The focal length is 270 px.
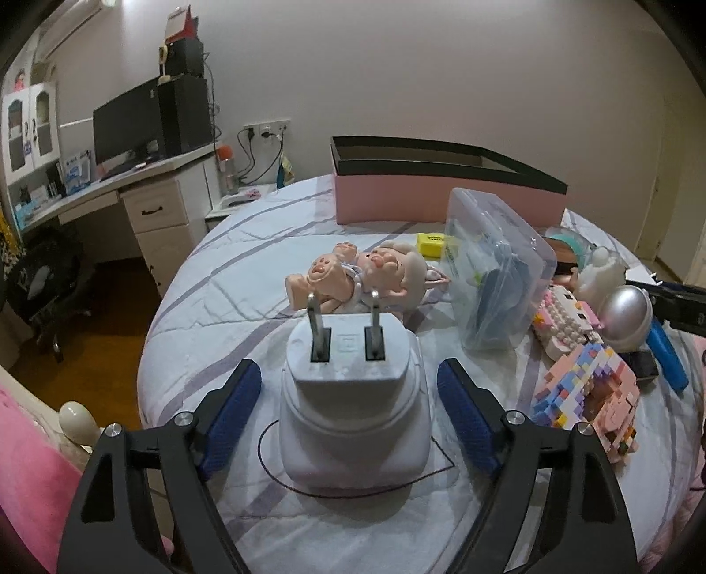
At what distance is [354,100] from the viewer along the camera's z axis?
1112 millimetres

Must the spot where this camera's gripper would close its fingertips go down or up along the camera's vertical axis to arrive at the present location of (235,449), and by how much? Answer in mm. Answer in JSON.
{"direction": "down", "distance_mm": 24}

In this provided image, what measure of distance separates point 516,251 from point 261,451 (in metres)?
0.123

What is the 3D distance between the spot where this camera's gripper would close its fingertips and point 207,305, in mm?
89

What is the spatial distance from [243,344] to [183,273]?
0.324ft

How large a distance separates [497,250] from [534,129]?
6.000 ft

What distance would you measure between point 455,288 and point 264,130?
1.391 m

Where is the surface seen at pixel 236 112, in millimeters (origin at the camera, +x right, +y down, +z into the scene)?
(-561, -913, 1091)

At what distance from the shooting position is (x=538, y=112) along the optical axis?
3.573 ft

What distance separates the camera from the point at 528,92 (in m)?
1.015

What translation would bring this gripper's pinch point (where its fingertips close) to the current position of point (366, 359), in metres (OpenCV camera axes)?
(0.005, -0.018, -0.066)

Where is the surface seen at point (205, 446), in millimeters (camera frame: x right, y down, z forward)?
(-40, 44, 61)

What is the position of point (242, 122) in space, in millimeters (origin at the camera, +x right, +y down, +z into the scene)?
(-531, -864, 1130)

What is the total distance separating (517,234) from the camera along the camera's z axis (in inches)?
3.95

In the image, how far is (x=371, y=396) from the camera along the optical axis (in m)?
0.062

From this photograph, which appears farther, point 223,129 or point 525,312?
point 223,129

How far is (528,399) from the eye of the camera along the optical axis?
0.094 meters

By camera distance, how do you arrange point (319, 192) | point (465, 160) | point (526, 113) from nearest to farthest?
1. point (319, 192)
2. point (465, 160)
3. point (526, 113)

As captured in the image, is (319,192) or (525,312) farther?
(319,192)

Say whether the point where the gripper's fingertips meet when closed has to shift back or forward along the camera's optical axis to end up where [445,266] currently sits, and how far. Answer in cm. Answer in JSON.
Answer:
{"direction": "forward", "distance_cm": 3.3}

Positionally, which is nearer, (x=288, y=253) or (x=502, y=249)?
(x=502, y=249)

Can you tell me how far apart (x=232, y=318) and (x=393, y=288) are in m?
0.087

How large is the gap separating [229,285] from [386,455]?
0.140 metres

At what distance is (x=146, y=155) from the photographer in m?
1.034

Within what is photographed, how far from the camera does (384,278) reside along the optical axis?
126mm

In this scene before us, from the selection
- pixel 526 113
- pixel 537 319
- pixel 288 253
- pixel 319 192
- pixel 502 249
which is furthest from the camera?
pixel 526 113

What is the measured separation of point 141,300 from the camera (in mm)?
1289
